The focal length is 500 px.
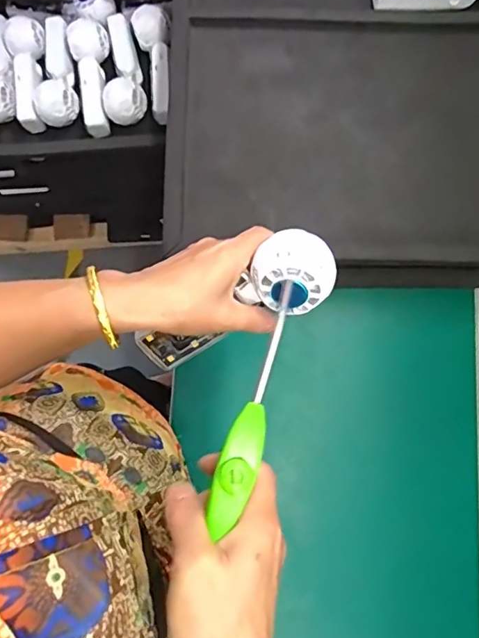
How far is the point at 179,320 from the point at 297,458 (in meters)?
0.289

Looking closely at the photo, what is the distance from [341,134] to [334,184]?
56 millimetres

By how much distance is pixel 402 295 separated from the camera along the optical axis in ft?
1.942

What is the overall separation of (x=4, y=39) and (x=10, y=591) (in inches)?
33.18

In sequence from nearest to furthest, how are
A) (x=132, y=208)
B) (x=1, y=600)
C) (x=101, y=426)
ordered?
(x=1, y=600) < (x=101, y=426) < (x=132, y=208)

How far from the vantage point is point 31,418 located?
415 millimetres

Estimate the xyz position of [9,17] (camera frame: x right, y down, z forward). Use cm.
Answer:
(-36.4, -47.9, 79.9)

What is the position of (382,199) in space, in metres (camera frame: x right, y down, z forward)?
(0.147, -0.124, 0.514)

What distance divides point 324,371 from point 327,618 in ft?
0.871

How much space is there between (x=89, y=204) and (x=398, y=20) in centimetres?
87.4

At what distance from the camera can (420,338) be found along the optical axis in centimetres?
58.7

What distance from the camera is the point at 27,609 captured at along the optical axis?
0.178m

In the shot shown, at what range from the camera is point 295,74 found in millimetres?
539

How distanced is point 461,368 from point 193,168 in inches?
14.79

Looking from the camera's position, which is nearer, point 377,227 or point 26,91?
point 377,227

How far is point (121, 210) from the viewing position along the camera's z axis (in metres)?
1.280

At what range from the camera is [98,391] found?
0.489 m

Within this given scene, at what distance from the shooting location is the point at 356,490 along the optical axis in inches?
22.33

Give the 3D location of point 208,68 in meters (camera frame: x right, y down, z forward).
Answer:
(-0.033, -0.267, 0.534)

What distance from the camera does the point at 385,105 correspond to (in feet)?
1.728

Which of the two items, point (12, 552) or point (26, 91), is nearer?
point (12, 552)

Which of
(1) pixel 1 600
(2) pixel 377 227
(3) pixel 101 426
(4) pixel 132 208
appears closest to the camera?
(1) pixel 1 600

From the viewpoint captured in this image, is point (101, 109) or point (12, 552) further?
point (101, 109)
